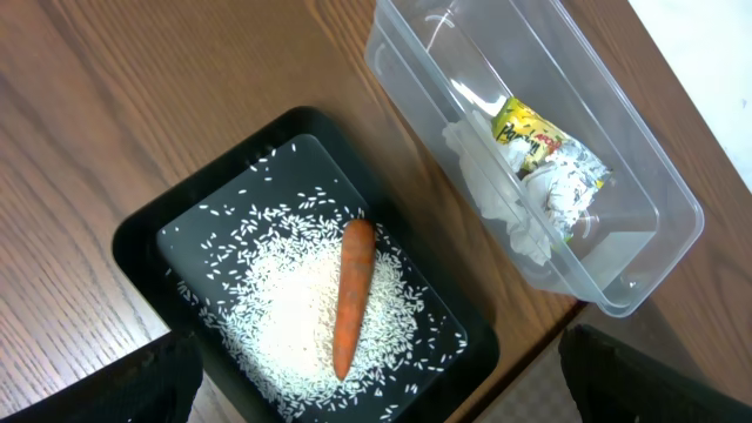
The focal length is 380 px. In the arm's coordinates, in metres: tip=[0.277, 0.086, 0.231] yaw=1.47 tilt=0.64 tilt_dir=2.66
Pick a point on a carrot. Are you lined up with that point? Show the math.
Carrot: pixel (358, 239)
Spot straight below the gripper: (302, 287)
Error right in the image ≈ 0.041 m
Error up in the image ≈ 0.040 m
Image right, in the arm's axes = (cos(yaw), sin(yaw)) = (cos(1.47), sin(1.47)) = (0.101, 0.995)
Image up, in the arm's axes = (-sin(yaw), cos(yaw)) = (-0.995, 0.101)
Move = error right · image right + error up · image up = 0.041 · (0.101, 0.995) + 0.040 · (-0.995, 0.101) = (-0.036, 0.045) m
Target = tip + move = (0.277, 0.086) + (-0.036, 0.045) = (0.241, 0.131) m
Length of the move = √((-0.036)² + 0.045²) = 0.058 m
Lined up (within 0.02 m)? 0.058 ≥ 0.02, so no
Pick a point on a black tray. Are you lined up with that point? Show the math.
Black tray: pixel (147, 236)
Spot straight below the gripper: (302, 287)
Error right in the image ≈ -0.122 m
Error up in the image ≈ 0.039 m
Image right, in the arm's axes = (cos(yaw), sin(yaw)) = (cos(1.47), sin(1.47)) = (0.101, 0.995)
Image up, in the arm's axes = (-sin(yaw), cos(yaw)) = (-0.995, 0.101)
Move = error right · image right + error up · image up = -0.122 · (0.101, 0.995) + 0.039 · (-0.995, 0.101) = (-0.051, -0.117) m
Target = tip + move = (0.277, 0.086) + (-0.051, -0.117) = (0.226, -0.031) m
Length of the move = √((-0.051)² + (-0.117)²) = 0.128 m
Lined up (within 0.02 m)? 0.128 ≥ 0.02, so no
